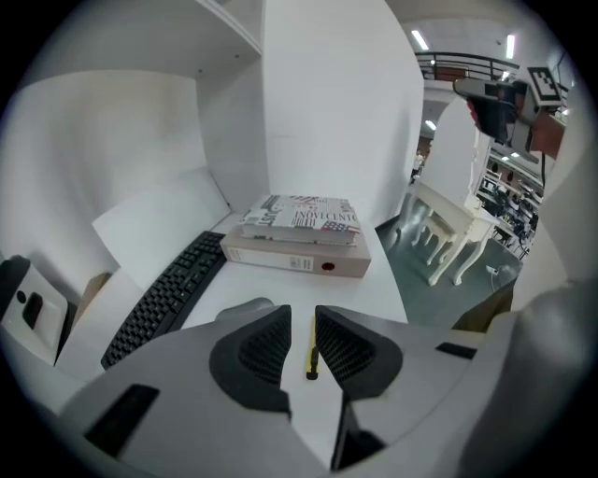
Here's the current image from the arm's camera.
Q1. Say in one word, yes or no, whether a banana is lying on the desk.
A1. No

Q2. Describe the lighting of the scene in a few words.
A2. Bright, even indoor lighting

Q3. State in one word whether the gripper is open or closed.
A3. Open

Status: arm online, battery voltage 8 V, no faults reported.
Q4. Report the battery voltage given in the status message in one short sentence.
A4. The battery voltage is 8 V.

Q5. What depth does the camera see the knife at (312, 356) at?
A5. approx. 16.7 centimetres

